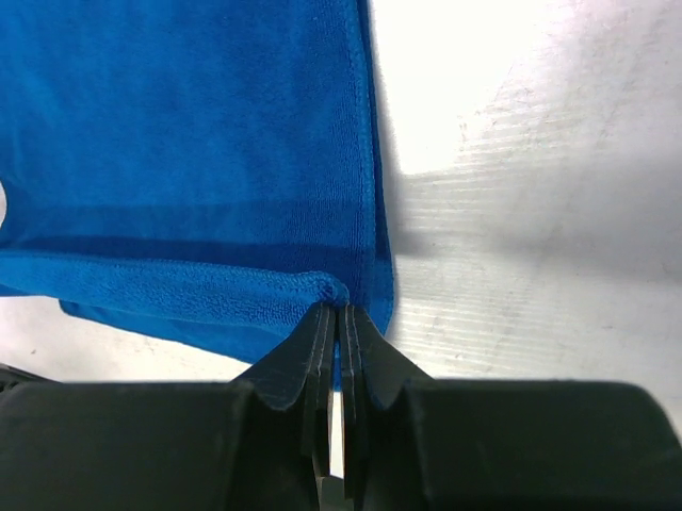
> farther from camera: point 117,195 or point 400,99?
Point 117,195
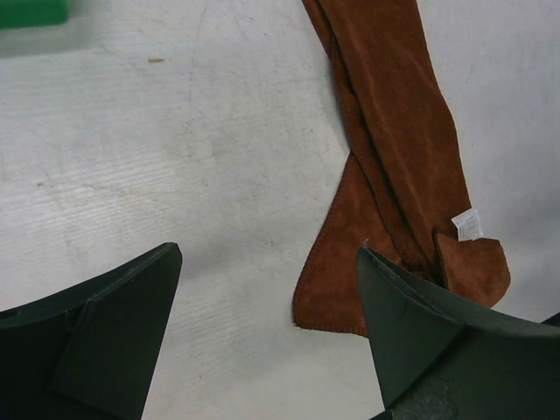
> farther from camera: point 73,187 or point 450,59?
Point 450,59
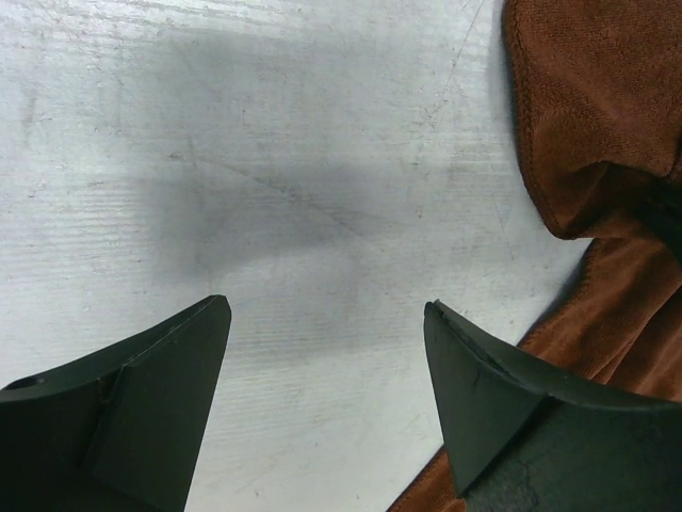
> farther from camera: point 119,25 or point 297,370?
Point 297,370
